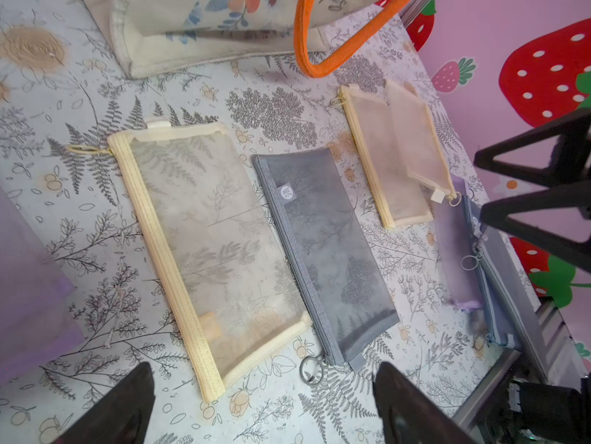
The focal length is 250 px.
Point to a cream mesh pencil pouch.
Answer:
(213, 246)

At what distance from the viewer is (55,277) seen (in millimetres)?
161

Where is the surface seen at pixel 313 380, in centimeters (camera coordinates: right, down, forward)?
(1.6, 14.6, 24.3)

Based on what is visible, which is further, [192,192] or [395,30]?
[395,30]

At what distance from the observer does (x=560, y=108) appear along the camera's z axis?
0.532 metres

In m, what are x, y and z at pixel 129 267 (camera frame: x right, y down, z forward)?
(-0.136, 0.035, 0.188)

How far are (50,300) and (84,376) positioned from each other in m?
0.055

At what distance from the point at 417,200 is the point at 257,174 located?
276 millimetres

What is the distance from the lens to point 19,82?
0.186 meters

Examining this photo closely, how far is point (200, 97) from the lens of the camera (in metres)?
0.277

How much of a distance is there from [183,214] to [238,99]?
16.1 cm

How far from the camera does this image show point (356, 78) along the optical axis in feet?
1.526

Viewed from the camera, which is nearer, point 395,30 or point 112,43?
point 112,43

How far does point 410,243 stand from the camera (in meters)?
0.393

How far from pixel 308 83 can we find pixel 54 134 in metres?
0.325

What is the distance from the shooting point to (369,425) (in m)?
0.260

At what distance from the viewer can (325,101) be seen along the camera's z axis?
398mm

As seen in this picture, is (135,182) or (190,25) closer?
(135,182)
